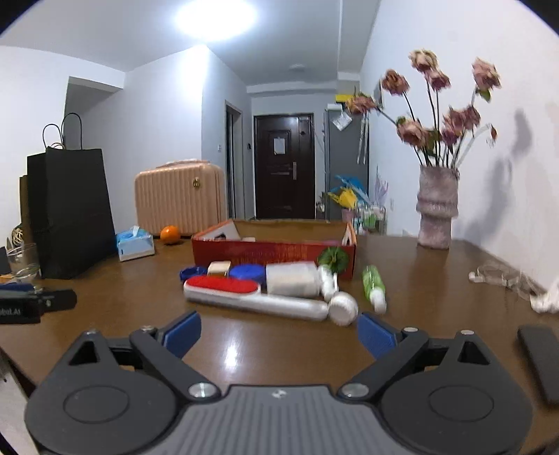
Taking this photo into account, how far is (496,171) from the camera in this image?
0.558m

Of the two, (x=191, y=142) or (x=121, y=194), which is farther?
(x=121, y=194)

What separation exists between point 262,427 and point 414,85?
1.748m

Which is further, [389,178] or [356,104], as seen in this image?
[389,178]

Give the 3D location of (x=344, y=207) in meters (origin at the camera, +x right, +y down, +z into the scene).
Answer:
(0.768, -0.521, 3.027)

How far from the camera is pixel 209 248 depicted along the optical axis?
0.525 metres

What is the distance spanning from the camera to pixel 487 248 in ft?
2.094

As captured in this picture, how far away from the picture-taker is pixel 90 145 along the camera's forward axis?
301.9 cm

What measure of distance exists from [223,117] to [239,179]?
1.212 meters

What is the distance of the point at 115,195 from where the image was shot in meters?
3.184

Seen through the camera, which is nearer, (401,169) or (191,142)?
(401,169)

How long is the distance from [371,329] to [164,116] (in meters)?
3.528

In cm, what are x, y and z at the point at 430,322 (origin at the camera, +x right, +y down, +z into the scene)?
(21.8, 10.3, 32.3)

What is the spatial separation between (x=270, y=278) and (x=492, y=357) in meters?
0.359

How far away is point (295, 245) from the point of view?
0.482 meters

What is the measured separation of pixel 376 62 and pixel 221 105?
2.231 metres

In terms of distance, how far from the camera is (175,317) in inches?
14.08

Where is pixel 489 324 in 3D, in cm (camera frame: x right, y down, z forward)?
(31.8, 11.1, 28.9)

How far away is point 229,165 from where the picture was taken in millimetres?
4000

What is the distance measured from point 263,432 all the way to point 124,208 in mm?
3930

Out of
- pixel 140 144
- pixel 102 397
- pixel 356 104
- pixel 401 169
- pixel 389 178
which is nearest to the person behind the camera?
pixel 102 397

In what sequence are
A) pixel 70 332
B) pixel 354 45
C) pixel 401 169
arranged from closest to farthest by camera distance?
pixel 70 332 < pixel 401 169 < pixel 354 45

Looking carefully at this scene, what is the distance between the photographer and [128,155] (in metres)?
2.983
